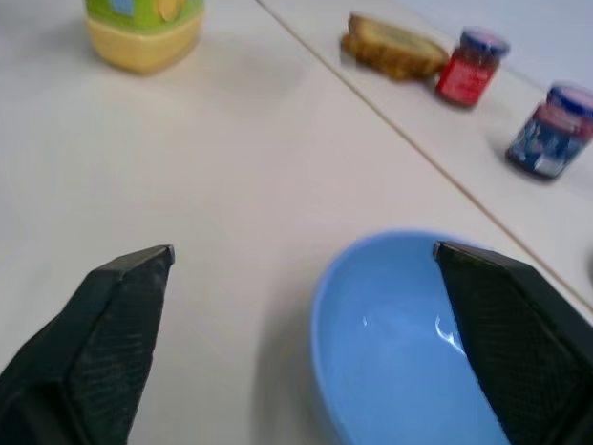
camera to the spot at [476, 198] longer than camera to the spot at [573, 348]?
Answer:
Yes
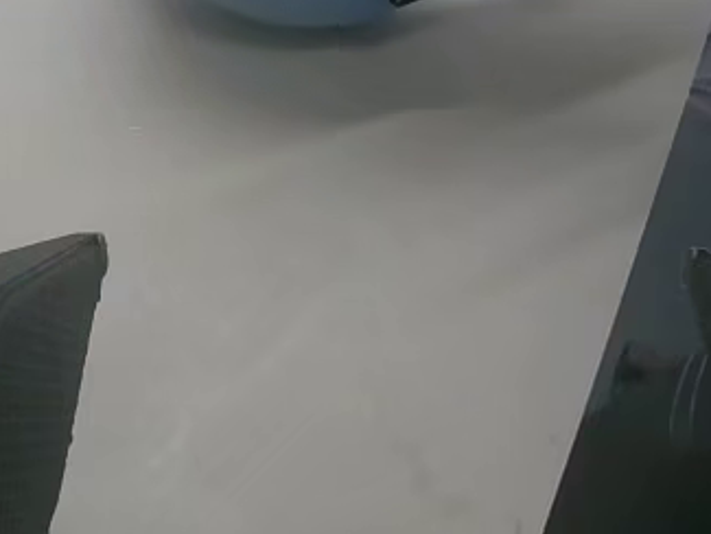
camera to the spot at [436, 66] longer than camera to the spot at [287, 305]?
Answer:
Yes
